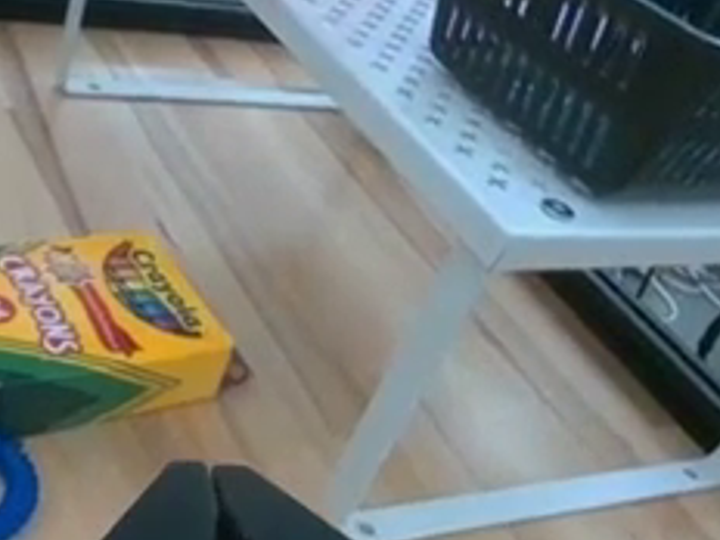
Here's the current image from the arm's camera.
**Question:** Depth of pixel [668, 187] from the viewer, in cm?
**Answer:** Approximately 30.1 cm.

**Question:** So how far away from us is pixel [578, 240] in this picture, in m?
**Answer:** 0.286 m from the camera.

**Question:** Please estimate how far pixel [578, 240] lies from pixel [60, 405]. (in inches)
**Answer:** I'd say 6.8 in.

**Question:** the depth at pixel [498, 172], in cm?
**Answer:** Roughly 29.8 cm.

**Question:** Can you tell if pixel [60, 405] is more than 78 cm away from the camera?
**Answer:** no

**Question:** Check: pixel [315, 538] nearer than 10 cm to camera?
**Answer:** yes

